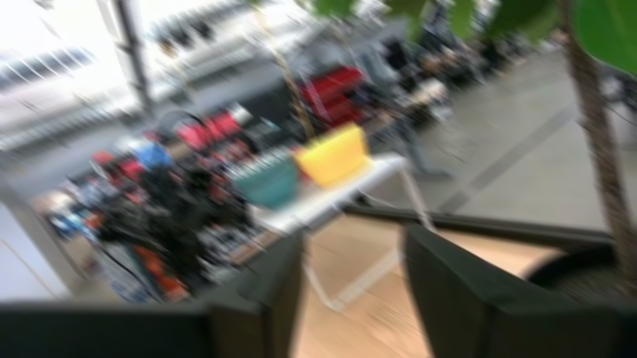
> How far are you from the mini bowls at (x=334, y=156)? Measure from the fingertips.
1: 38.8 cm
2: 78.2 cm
1
